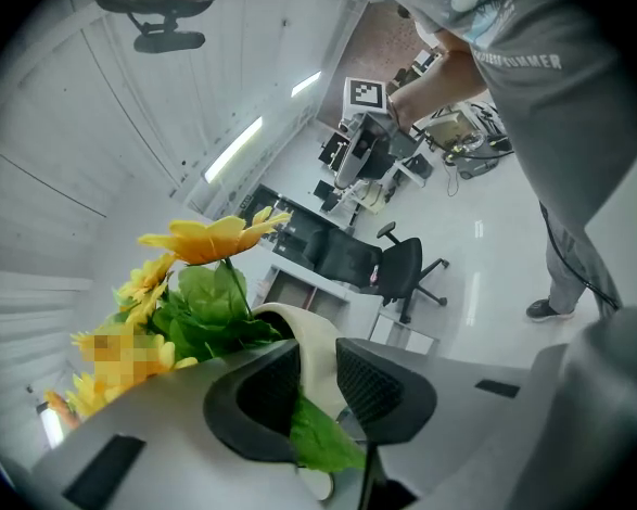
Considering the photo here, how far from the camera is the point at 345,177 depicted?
260 mm

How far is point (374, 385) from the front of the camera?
0.201 feet

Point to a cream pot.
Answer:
(301, 333)

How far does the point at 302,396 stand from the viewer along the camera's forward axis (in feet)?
0.262

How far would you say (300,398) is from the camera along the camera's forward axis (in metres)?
0.079

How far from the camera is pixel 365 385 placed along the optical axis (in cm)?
6.8
